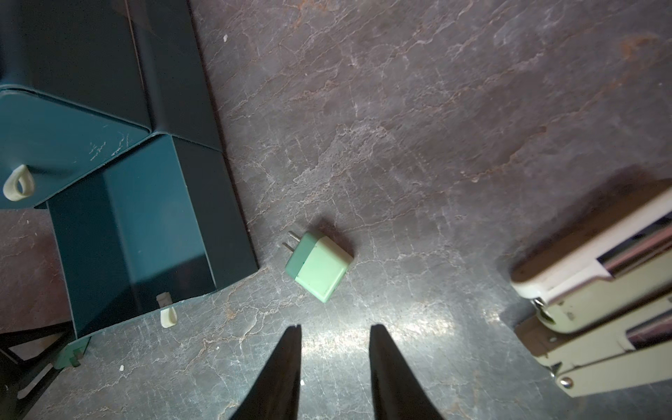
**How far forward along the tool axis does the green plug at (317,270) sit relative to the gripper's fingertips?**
9.0 cm

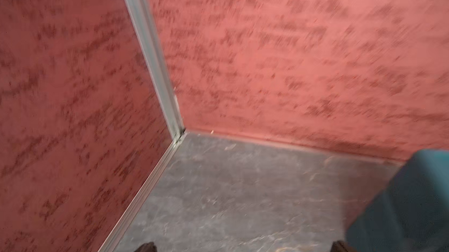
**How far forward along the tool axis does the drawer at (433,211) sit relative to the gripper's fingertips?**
7.5 cm

